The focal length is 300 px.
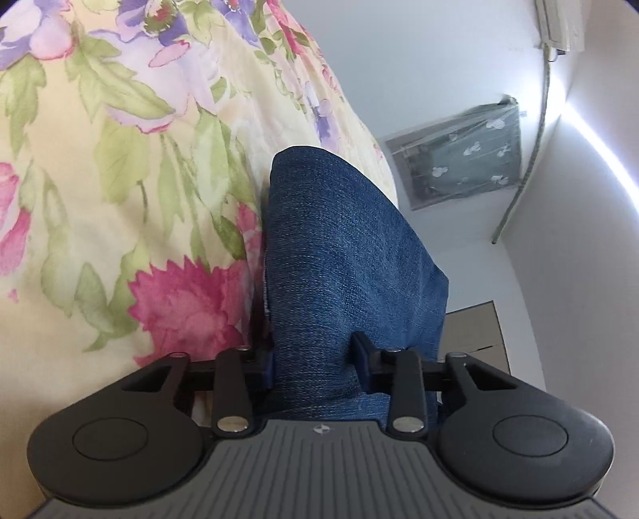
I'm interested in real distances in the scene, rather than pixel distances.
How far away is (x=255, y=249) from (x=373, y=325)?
7.3cm

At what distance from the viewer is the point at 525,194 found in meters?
2.22

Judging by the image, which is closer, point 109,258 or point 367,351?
point 109,258

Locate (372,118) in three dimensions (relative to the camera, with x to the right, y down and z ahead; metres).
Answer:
(0.320, -0.936, 1.687)

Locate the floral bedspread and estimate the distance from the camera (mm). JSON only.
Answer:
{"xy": [120, 200], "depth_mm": 86}

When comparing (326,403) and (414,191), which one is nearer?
(326,403)

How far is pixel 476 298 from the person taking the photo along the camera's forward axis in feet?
8.75

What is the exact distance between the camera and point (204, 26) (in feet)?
0.46

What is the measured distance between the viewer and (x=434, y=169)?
2.05m

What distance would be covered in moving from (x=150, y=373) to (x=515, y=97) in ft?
7.43

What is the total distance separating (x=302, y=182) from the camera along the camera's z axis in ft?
0.49

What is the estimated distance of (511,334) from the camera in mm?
2375

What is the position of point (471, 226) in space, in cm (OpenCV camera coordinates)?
(149.5, -41.0, 267.5)

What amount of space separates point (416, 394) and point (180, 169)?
12.4 cm

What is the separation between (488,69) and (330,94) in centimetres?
165.3

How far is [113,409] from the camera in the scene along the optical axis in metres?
0.05

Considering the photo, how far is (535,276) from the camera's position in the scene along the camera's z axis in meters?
2.25

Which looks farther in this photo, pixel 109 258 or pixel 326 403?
pixel 326 403
